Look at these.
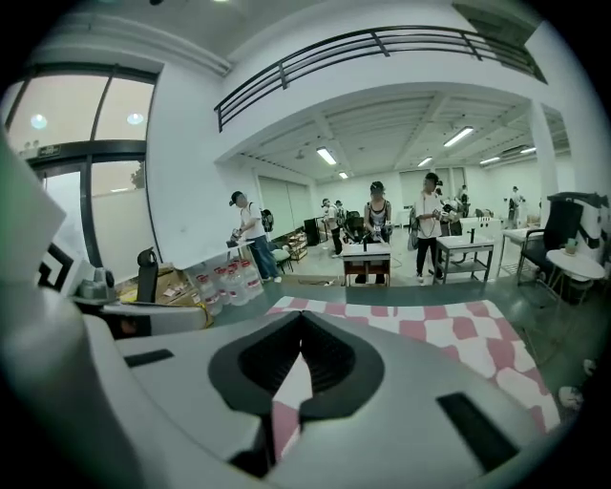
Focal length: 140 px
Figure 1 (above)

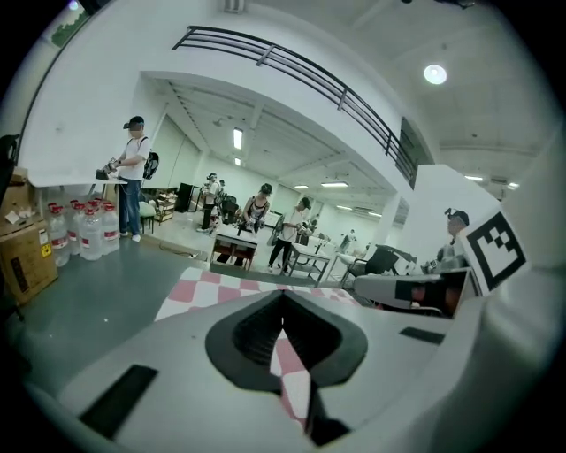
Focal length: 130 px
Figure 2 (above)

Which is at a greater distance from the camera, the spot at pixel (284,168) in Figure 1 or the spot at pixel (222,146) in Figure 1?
The spot at pixel (284,168) in Figure 1

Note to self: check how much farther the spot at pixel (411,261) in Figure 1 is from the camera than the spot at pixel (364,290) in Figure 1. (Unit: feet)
About 3.3 feet

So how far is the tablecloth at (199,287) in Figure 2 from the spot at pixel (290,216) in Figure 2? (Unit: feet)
About 7.6 feet

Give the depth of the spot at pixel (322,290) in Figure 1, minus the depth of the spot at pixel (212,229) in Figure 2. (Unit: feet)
-6.0 feet

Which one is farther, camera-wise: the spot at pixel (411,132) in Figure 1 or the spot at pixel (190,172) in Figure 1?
The spot at pixel (411,132) in Figure 1

